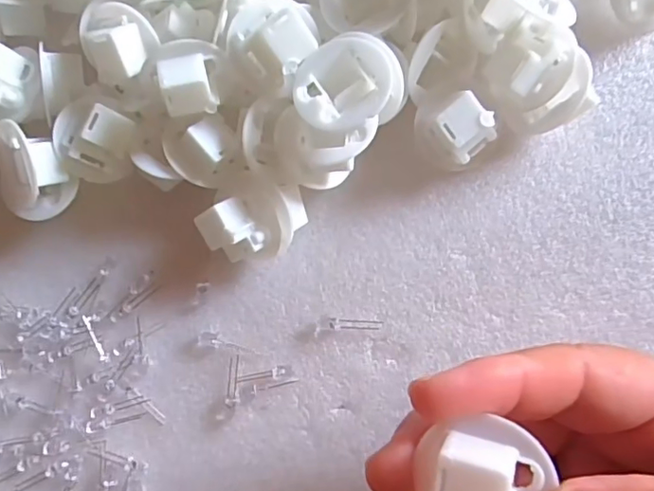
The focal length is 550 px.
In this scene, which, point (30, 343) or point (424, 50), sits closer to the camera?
point (424, 50)

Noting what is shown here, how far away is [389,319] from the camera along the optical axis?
212 mm

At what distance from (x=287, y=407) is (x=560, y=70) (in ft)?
0.52

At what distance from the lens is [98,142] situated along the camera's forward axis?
204 millimetres

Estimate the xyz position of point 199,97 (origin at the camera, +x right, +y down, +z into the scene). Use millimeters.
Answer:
(-44, -51, 189)

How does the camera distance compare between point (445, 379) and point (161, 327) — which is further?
point (161, 327)

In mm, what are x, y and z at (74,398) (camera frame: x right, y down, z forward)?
(-102, 62, 223)

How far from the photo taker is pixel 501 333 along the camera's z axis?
206 millimetres

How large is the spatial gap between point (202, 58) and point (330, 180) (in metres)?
0.06

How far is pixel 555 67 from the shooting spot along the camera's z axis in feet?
0.63

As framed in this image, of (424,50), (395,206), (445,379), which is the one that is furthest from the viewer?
(395,206)

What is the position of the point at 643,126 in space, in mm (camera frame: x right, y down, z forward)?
(118, -44, 206)

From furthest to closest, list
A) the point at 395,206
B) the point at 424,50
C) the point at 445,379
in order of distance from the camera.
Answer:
the point at 395,206
the point at 424,50
the point at 445,379

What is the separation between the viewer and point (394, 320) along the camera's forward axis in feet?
0.69

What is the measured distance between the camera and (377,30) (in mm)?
193

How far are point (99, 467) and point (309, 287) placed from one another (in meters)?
0.11

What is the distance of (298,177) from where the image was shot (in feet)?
0.67

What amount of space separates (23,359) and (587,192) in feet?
0.77

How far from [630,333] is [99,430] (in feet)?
0.68

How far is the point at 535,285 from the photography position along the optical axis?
20.6 cm

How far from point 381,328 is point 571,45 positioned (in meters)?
0.12

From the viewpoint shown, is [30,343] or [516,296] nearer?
[516,296]

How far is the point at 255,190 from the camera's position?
203 mm
